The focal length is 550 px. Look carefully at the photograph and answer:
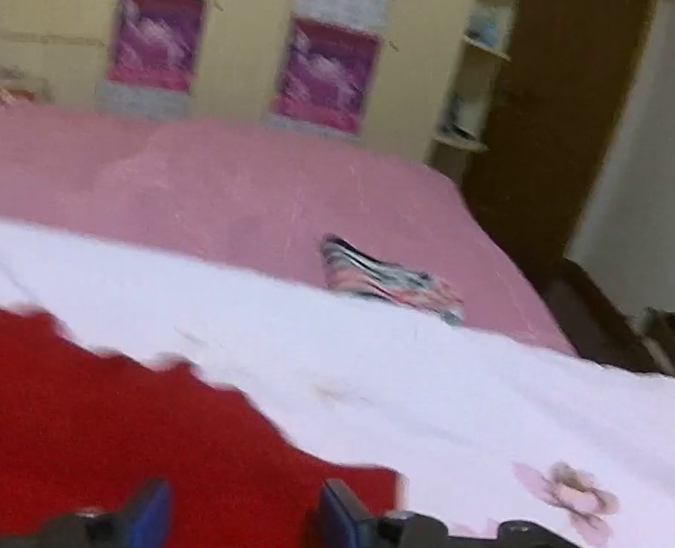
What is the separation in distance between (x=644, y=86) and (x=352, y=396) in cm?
334.3

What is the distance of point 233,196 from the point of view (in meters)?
1.15

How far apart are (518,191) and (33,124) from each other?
2.58 m

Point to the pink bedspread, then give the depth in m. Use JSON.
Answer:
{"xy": [225, 190], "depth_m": 1.175}

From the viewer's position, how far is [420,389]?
0.31m

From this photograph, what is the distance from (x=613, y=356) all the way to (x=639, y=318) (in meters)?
0.38

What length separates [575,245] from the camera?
3343mm

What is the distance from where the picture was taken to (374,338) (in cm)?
34.7

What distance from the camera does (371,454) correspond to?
251 mm

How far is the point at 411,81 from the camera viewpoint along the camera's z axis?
2.43m

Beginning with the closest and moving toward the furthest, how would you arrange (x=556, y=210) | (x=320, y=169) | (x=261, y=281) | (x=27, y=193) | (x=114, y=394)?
(x=114, y=394) → (x=261, y=281) → (x=27, y=193) → (x=320, y=169) → (x=556, y=210)

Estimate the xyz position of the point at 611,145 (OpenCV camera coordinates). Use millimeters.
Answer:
(1695, -836, 3050)

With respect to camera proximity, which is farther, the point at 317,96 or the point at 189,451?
the point at 317,96

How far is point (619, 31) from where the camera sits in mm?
2706

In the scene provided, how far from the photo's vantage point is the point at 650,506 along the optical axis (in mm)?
279

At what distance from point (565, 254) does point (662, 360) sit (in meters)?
1.45

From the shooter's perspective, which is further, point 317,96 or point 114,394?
point 317,96

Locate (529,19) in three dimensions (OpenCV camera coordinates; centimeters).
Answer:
(107.6, -141.2, 267.5)
